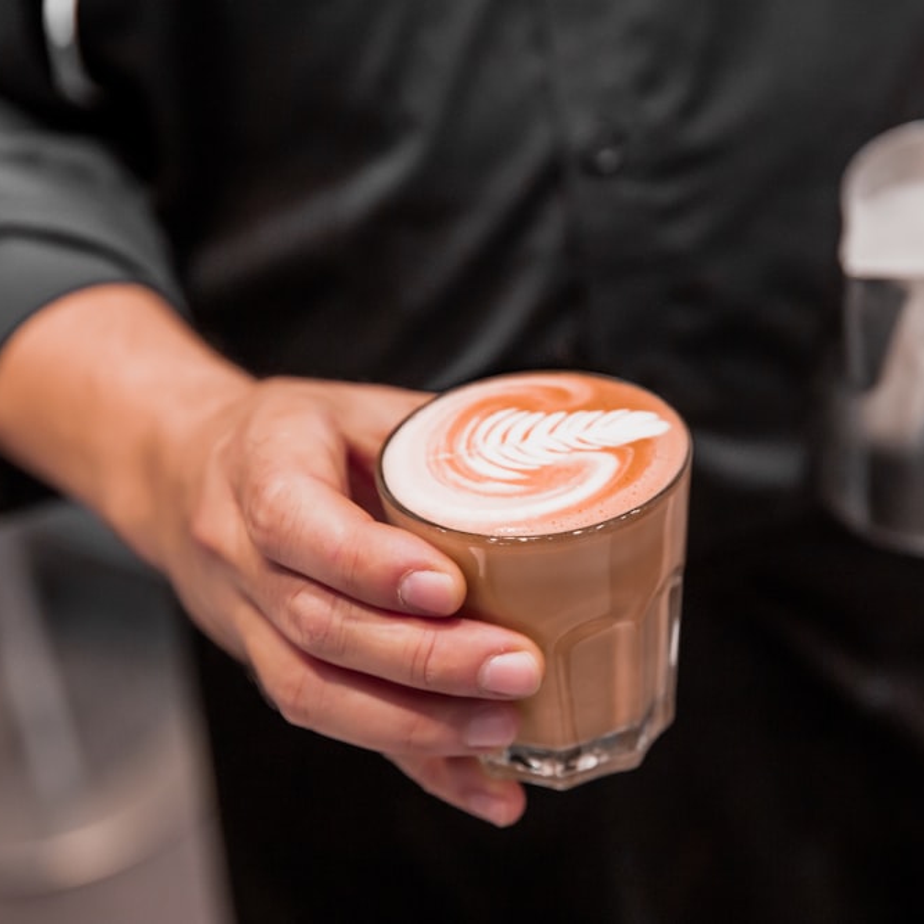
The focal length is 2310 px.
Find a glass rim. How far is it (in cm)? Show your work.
Position in the image: (538, 535)
Endpoints: (374, 474), (690, 463)
Size in pixels = sqrt((690 - 374)^2 + (474 - 463)^2) = 316 px
Physical size: about 7.8 cm
Depth = focal length * physical size / size in pixels = 2310 * 7.8 / 316 = 57.0 cm
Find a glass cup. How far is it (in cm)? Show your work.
Position in the image: (561, 550)
Endpoints: (507, 376), (624, 766)
Size in pixels = sqrt((624 - 507)^2 + (766 - 376)^2) = 407 px
Physical size: about 10.5 cm
Depth = focal length * physical size / size in pixels = 2310 * 10.5 / 407 = 59.6 cm
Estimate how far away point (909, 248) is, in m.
0.729
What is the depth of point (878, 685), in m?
0.955
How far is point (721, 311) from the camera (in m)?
0.829
